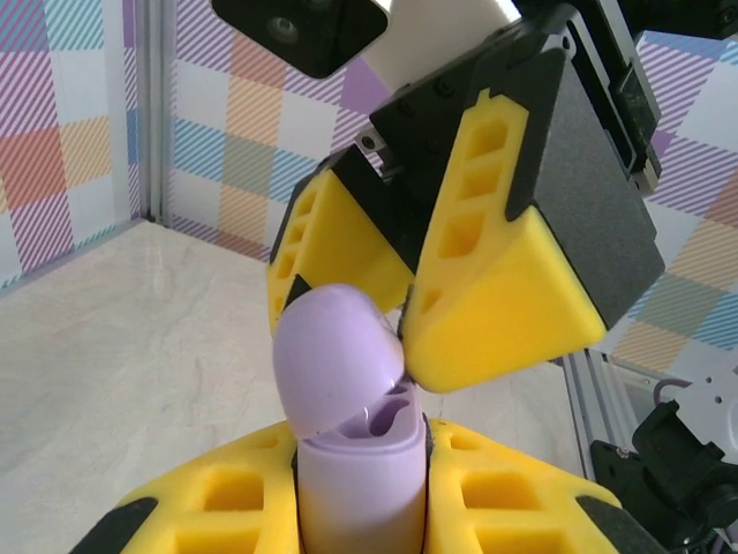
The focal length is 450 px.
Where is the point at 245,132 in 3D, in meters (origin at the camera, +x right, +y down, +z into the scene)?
(-0.187, -0.233, 0.719)

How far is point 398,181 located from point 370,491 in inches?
4.91

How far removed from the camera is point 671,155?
0.585 meters

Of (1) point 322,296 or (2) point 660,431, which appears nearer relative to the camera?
(1) point 322,296

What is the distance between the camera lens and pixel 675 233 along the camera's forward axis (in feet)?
2.056

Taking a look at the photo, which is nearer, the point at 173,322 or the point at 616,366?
the point at 173,322

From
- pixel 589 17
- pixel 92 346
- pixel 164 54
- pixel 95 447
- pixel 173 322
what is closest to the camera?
pixel 589 17

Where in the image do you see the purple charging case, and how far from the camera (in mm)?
(354, 478), 62 mm

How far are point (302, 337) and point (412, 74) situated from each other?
4.54 inches

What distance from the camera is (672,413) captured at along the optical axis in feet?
1.328

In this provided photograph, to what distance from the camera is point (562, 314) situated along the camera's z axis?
3.45 inches

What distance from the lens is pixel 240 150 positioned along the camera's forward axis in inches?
28.99

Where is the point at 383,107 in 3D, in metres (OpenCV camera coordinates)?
(0.007, -0.057, 0.150)

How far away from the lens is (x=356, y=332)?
2.74 inches

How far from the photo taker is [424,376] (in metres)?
0.093

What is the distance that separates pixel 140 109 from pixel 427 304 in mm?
761

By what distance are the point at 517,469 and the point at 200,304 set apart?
23.24 inches

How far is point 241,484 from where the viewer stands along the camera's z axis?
69mm
